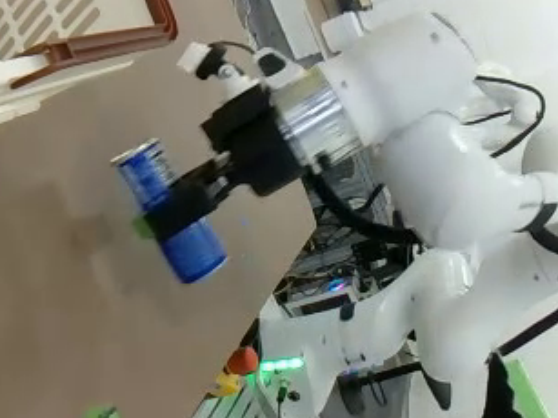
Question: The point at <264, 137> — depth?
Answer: About 55 cm

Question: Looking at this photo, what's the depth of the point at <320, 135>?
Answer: About 55 cm

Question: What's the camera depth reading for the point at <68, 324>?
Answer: About 54 cm

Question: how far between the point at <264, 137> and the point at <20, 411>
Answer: About 30 cm

